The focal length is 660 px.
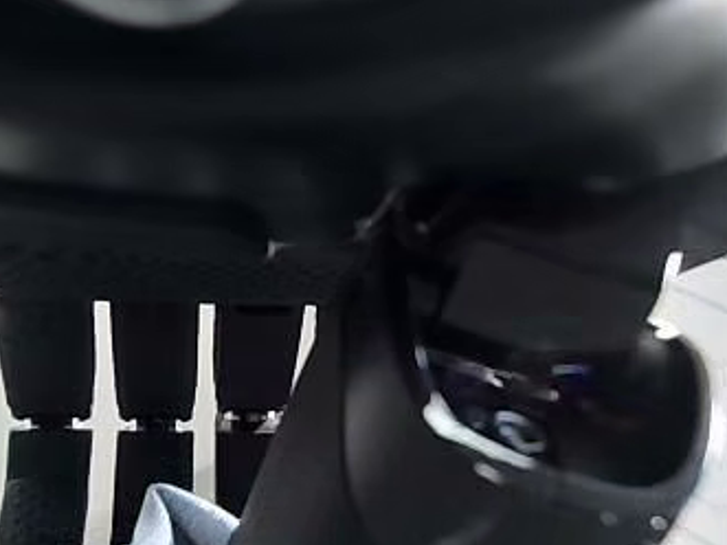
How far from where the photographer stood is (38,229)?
59 mm

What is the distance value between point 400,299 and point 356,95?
0.74 inches

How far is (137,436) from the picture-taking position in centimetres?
13.7

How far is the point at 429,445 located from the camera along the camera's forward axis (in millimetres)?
60

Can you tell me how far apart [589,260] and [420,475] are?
0.083ft

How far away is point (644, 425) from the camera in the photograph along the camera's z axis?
0.222 ft

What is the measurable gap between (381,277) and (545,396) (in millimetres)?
20

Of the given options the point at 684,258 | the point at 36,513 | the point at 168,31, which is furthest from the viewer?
the point at 36,513

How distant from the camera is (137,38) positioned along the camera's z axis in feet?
0.164

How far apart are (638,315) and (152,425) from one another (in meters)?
0.106

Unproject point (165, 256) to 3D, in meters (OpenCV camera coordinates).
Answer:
(-0.020, -0.002, 0.066)

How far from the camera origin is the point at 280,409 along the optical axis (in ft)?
0.480

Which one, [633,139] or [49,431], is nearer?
[633,139]

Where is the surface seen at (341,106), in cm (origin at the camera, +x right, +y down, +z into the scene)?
(-0.2, -1.3, 5.6)

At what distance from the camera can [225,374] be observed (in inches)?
5.49

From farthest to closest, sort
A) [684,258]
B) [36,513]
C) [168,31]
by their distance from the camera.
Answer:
[36,513], [684,258], [168,31]

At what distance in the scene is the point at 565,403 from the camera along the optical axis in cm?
6.7

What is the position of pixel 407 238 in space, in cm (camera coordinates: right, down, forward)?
(0.4, -0.3, 6.6)

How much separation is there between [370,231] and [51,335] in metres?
0.085

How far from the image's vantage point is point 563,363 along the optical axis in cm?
7.0

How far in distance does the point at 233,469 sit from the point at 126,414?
0.027 meters

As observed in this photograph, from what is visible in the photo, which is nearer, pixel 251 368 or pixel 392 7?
pixel 392 7
